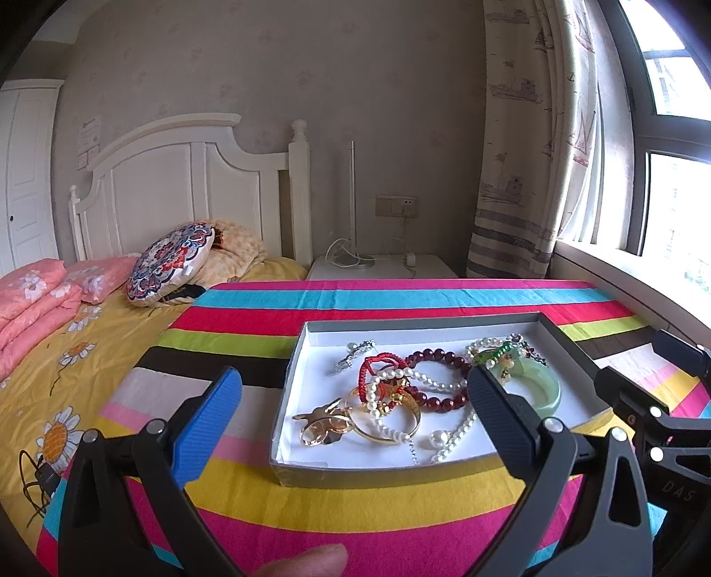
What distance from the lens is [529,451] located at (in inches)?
2.21

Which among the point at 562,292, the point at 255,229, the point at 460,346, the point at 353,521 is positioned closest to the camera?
the point at 353,521

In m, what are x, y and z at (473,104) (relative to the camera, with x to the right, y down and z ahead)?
(0.500, -0.790, 0.875)

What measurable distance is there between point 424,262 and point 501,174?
0.451 m

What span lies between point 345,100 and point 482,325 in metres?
1.005

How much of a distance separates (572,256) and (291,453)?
2.406 feet

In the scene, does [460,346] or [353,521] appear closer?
[353,521]

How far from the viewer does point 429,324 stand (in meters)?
0.290

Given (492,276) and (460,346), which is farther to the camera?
(492,276)

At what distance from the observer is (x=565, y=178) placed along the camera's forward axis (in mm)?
468

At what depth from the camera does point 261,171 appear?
3.143 ft

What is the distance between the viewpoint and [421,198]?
1046 mm

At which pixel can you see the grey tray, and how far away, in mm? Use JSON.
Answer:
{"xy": [382, 473], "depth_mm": 134}

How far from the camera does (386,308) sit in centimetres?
38.1

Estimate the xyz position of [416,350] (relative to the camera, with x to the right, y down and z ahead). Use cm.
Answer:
(6.5, 6.2, 27.9)

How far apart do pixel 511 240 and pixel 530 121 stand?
407 mm

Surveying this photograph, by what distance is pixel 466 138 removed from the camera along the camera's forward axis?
0.940 m

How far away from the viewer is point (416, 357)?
0.262 meters
